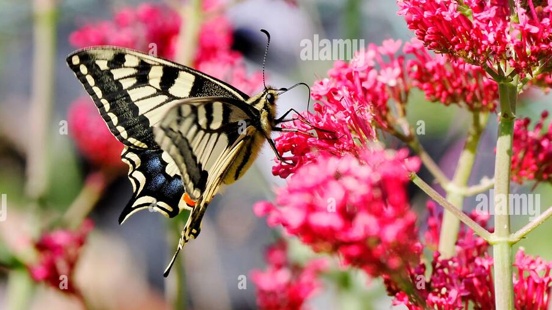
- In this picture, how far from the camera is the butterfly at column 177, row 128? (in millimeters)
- 246 millimeters
